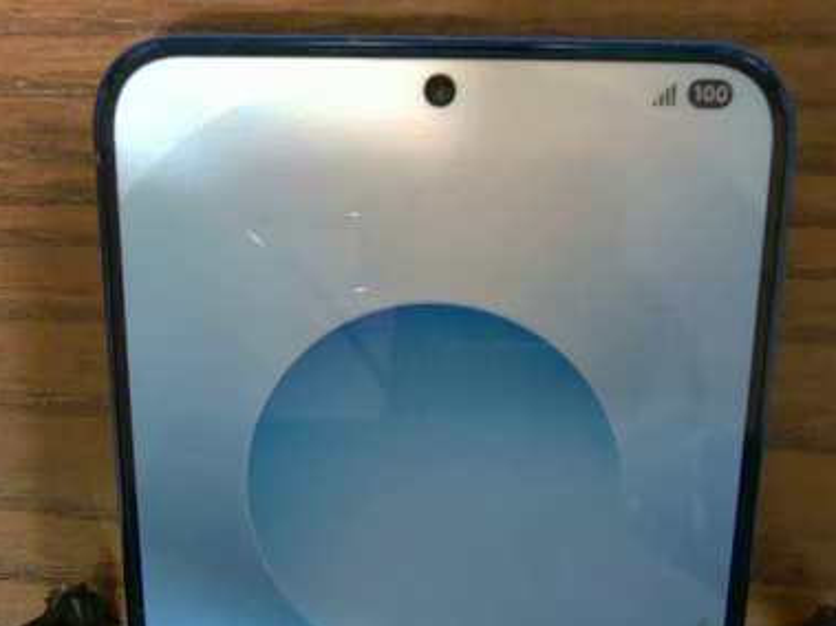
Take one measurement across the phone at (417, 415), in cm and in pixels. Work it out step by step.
True size ≈ 7.6 cm
Edge pixels: (115, 415), (762, 415)
Apparent size = 762 - 115 = 647 px
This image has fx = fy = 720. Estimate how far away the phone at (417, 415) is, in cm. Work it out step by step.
Depth = focal length · true size / apparent size = 720 · 7.6 / 647 = 8.5 cm
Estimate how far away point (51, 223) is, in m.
0.09
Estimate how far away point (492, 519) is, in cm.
8.6
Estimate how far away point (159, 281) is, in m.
0.08
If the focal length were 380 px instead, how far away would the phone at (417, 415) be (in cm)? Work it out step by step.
Depth = focal length · true size / apparent size = 380 · 7.6 / 647 = 4.5 cm
